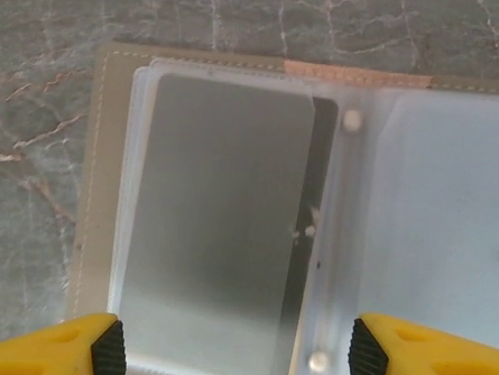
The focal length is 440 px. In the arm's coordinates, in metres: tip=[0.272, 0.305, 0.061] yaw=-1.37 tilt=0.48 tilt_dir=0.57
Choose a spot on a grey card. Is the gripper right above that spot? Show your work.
Grey card: at (210, 228)
Going straight down, the gripper lands at: (259, 286)
Error right in the image ≈ -0.015 m
Error up in the image ≈ 0.017 m
Image right, in the arm's axes = (cos(yaw), sin(yaw)) = (cos(-1.37), sin(-1.37)) = (0.199, -0.980)
Image up, in the arm's axes = (-sin(yaw), cos(yaw)) = (0.980, 0.199)
Move = error right × image right + error up × image up = -0.015 × (0.199, -0.980) + 0.017 × (0.980, 0.199) = (0.014, 0.018) m
Goal = tip + move = (0.272, 0.305) + (0.014, 0.018) = (0.286, 0.323) m
Distance to move = √(0.014² + 0.018²) = 0.023 m
Lined up (within 0.02 m)? 0.023 ≥ 0.02, so no
